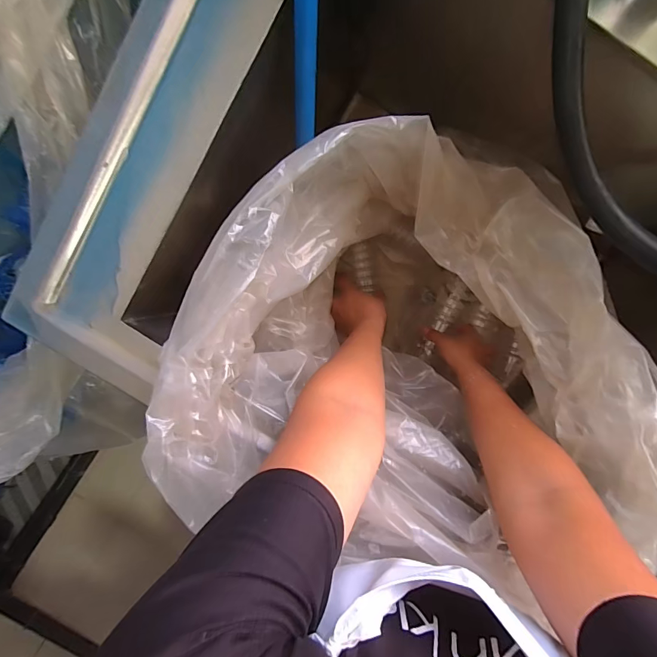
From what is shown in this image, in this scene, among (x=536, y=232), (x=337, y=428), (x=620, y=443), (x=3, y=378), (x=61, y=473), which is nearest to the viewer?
(x=337, y=428)

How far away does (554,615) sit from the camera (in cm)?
25.7

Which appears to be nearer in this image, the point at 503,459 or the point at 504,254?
the point at 503,459

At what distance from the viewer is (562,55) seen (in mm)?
325

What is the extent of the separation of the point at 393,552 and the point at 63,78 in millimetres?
542

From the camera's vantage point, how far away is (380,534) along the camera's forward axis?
36.4 cm

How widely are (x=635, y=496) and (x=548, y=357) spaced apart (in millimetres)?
150

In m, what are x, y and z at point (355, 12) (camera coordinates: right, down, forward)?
(0.031, -0.341, 0.437)

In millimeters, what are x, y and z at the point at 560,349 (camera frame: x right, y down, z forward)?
(258, 25, 415)

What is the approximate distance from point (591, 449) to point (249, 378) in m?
0.354

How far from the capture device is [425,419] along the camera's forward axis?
51.1cm

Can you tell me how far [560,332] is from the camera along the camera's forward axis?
41.8cm

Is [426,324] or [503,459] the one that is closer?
[503,459]

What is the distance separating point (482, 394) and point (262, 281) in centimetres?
30.1

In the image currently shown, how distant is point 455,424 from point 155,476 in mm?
404

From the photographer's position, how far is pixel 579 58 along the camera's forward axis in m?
0.322

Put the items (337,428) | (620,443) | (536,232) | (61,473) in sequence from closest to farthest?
(337,428)
(620,443)
(536,232)
(61,473)

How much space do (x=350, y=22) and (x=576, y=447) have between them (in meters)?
0.525

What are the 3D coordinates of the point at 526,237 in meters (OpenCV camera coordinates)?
(0.237, -0.106, 0.456)

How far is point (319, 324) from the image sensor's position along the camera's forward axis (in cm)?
52.9

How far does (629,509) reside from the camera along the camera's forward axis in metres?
0.339

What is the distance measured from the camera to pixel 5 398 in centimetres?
50.4

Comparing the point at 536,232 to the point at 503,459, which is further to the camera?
the point at 536,232
